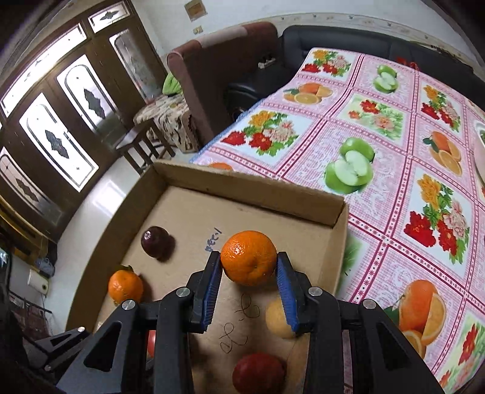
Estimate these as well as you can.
Test: the orange at (249, 261) width greater than 70 mm?
a: No b: Yes
a
the depth at the pink fruit-print cloth at (394, 188)?
a: 274 mm b: 145 mm
b
For this image, determine the depth of the yellow fruit at (278, 318).
a: 99 mm b: 55 mm
a
